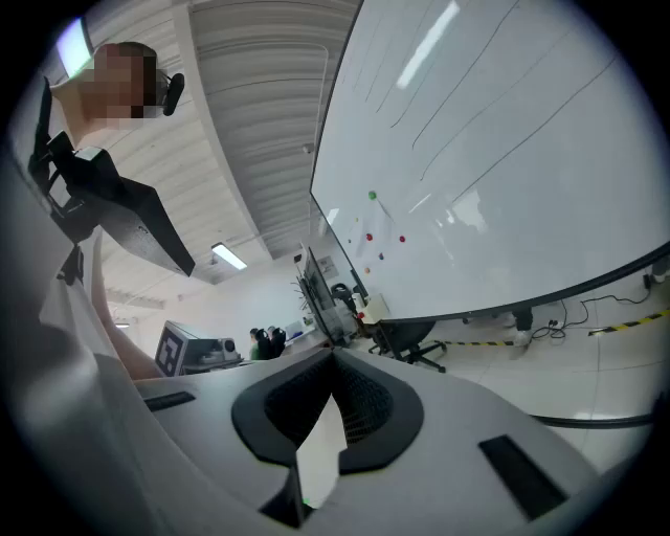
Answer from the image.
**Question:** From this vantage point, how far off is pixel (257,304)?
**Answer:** 371.0 centimeters or so.

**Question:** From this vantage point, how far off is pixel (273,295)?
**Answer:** 383.8 centimeters or so.

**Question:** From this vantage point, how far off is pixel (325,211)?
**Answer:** 95.5 centimeters or so.

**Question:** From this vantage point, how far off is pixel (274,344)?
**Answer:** 266.1 centimeters or so.

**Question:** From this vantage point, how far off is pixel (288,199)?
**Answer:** 272.2 centimeters or so.

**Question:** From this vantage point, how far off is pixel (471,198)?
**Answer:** 27.4 centimeters or so.

